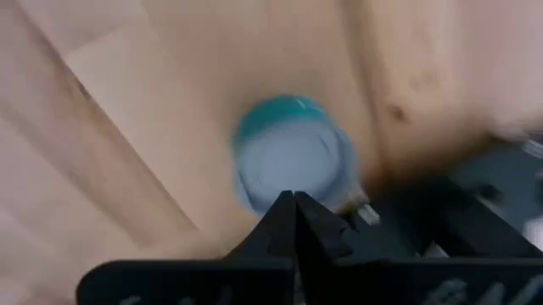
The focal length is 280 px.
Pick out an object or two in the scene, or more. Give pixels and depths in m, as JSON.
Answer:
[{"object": "teal-rimmed can", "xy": [292, 165], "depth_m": 0.151}]

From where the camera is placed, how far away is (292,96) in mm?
158

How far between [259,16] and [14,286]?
26.0cm

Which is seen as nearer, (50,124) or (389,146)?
(50,124)

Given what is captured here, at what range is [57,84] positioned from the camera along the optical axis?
5.42 inches

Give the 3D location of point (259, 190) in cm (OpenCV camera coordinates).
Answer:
(-0.5, 2.0, 15.5)

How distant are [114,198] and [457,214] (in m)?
0.21

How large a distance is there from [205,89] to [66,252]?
0.523 ft

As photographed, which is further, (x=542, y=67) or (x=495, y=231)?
(x=542, y=67)

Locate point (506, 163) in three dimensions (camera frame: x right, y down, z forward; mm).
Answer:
(158, 6, 182)

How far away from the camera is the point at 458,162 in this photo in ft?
0.67

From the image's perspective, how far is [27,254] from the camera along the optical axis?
19.3 cm

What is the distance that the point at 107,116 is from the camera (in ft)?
0.49

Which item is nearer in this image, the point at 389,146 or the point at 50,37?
the point at 50,37

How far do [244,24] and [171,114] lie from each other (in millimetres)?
62

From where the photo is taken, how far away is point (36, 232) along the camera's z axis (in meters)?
0.18

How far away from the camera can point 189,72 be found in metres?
0.14

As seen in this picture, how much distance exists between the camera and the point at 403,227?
19.7 centimetres
